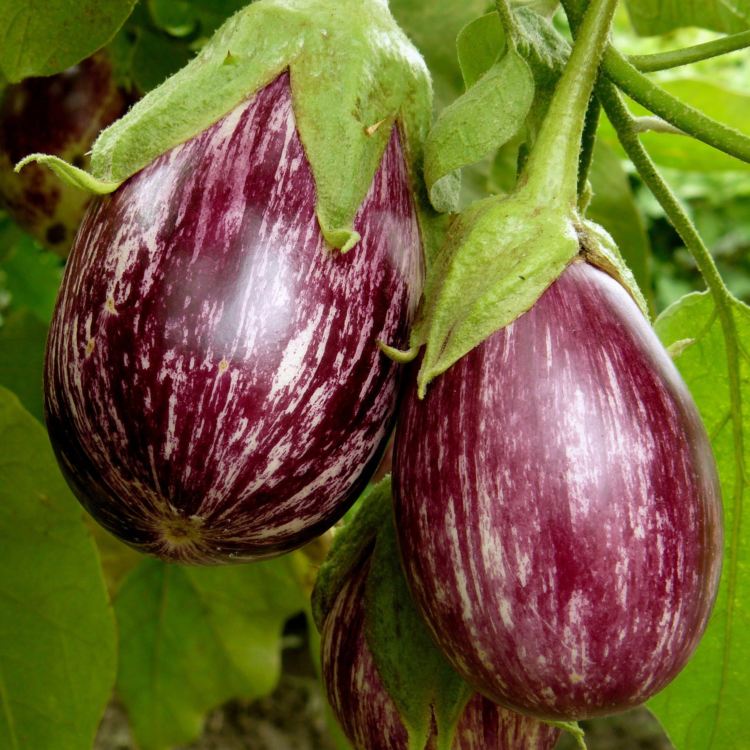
- the green sepal at (489, 276) distance from the striped purple eggplant at (229, 343): 0.068 meters.
- viewer distance to the striped purple eggplant at (229, 343): 0.337 meters.
- the green sepal at (489, 276) camera range: 0.346 meters.
- point (262, 301) depth: 0.338 meters.
- point (444, 565) distance from lens: 0.339 meters.
- estimated 3D distance, point (59, 602) to point (262, 301): 0.190 meters.
- estimated depth of point (747, 355): 0.457 meters.
